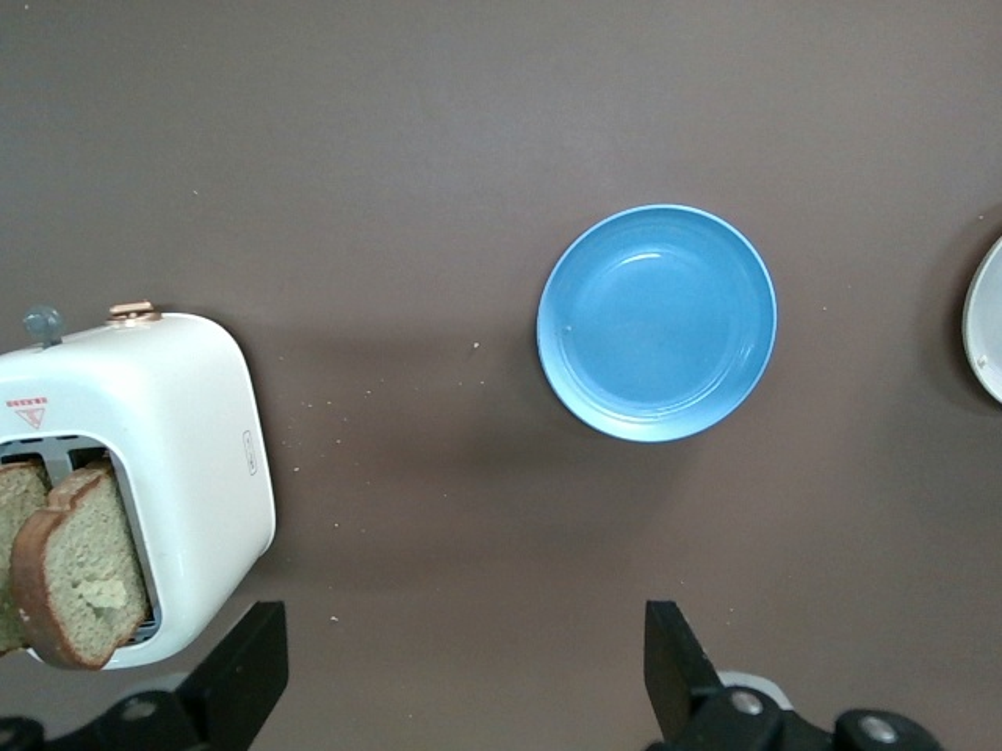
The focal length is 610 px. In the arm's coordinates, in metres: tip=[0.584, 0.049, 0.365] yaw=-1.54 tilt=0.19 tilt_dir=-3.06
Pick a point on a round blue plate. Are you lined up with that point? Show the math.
Round blue plate: at (658, 321)
Where the gripper would land: (489, 335)
Offset right in the picture ≈ 0.143 m
Offset up in the picture ≈ 0.010 m
Picture right, in the arm's axes = (cos(yaw), sin(yaw)) = (cos(-1.54), sin(-1.54)) = (0.031, -1.000)
Picture up, in the arm's axes = (-sin(yaw), cos(yaw)) = (1.000, 0.031)
Move = offset right × picture right + offset up × picture up = 0.143 × (0.031, -1.000) + 0.010 × (1.000, 0.031) = (0.014, -0.143) m
New position = tip + move = (0.584, 0.049) + (0.014, -0.143) = (0.598, -0.094) m
Length of the move = √(0.014² + (-0.143)²) = 0.144 m
Lined up (within 0.02 m)? 0.144 ≥ 0.02, so no
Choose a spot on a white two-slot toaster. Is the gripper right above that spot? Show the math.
White two-slot toaster: at (149, 470)
Where the gripper would land: (489, 335)
Offset right in the picture ≈ -0.212 m
Offset up in the picture ≈ -0.048 m
Picture right, in the arm's axes = (cos(yaw), sin(yaw)) = (cos(-1.54), sin(-1.54)) = (0.031, -1.000)
Picture up, in the arm's axes = (-sin(yaw), cos(yaw)) = (1.000, 0.031)
Move = offset right × picture right + offset up × picture up = -0.212 × (0.031, -1.000) + (-0.048) × (1.000, 0.031) = (-0.055, 0.211) m
New position = tip + move = (0.584, 0.049) + (-0.055, 0.211) = (0.529, 0.260) m
Length of the move = √((-0.055)² + 0.211²) = 0.218 m
Lined up (within 0.02 m)? 0.218 ≥ 0.02, so no
